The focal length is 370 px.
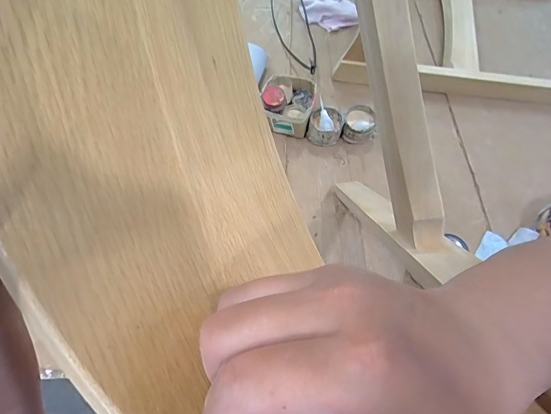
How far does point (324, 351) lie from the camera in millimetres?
110

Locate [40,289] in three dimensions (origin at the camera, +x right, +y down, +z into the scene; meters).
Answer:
(-0.073, 0.026, 0.113)

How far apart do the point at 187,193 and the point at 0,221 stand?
0.246ft

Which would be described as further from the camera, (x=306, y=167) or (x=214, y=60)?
(x=306, y=167)

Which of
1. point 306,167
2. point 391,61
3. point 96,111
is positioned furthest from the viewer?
point 306,167

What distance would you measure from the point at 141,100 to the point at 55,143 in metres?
0.043

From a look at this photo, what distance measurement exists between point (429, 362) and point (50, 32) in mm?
165

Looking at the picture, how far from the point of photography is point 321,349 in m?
0.110

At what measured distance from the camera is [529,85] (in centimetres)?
89.4

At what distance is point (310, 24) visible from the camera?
1.129 meters

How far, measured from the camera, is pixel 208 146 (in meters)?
0.186

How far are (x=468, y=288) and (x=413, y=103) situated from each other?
26.6cm

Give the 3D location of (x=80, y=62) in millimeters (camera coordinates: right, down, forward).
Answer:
(-71, -53, 133)

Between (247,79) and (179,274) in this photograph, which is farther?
(247,79)

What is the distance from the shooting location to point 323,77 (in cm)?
102.7

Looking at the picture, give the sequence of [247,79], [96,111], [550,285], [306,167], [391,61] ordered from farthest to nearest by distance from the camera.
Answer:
[306,167], [391,61], [247,79], [550,285], [96,111]

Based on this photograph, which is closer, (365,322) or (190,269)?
(365,322)

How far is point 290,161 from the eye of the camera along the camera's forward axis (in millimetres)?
884

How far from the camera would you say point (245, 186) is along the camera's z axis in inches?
8.13

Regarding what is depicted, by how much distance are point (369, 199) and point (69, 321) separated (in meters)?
0.589

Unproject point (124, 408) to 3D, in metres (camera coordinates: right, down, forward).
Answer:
(-0.052, 0.069, 0.125)

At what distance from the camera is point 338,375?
105 millimetres

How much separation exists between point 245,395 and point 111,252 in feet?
0.229
